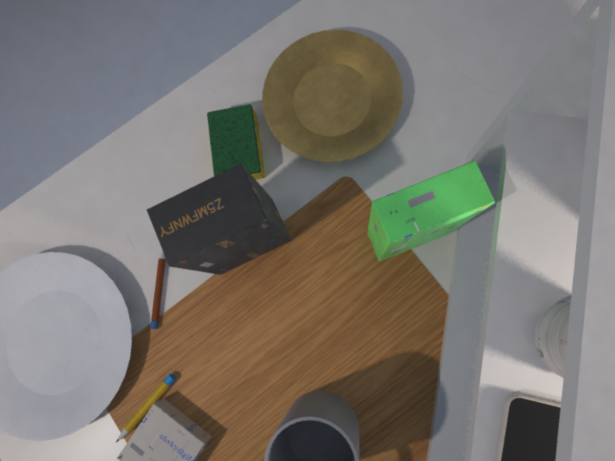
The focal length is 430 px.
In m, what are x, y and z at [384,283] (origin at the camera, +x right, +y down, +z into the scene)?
(0.093, 0.064, 0.524)

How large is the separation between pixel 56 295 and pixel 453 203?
505mm

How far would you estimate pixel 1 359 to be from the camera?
557 millimetres

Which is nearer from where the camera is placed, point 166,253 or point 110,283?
point 166,253

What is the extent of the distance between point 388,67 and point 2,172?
1.452 m

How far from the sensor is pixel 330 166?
21.81 inches

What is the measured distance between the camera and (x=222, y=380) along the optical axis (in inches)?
20.80

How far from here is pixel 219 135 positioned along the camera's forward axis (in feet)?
1.785

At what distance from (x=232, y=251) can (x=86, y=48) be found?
1.411 metres

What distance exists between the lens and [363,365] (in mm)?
512

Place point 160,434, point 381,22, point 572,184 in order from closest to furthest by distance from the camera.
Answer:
point 572,184
point 160,434
point 381,22

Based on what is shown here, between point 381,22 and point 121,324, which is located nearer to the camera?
point 121,324

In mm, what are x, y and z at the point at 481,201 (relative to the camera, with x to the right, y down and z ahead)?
(137, -23, 343)

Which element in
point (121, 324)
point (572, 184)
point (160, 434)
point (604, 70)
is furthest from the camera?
point (121, 324)

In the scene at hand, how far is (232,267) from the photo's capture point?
532mm

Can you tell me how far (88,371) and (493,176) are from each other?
21.70 inches

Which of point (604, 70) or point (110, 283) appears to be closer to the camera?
point (604, 70)

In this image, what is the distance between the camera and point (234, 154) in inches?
21.18

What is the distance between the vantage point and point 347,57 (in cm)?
56.6

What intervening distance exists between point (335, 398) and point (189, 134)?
383 millimetres

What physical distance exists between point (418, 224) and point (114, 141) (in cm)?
44.8

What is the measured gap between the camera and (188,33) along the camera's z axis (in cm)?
146.3

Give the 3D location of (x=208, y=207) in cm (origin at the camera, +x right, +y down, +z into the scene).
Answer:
(-9.2, -2.2, 40.0)
